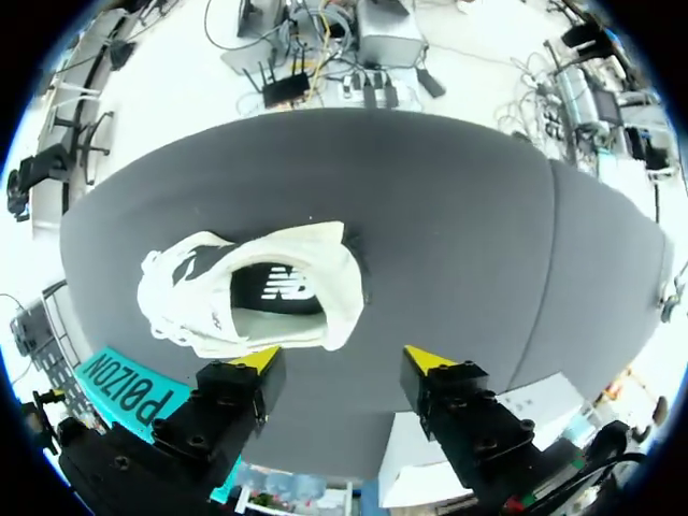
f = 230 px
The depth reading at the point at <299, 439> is 31.9cm.
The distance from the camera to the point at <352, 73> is 64.9cm.
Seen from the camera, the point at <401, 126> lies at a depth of 19.0cm.
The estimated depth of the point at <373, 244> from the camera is 22.3cm.
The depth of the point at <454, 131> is 18.7cm.
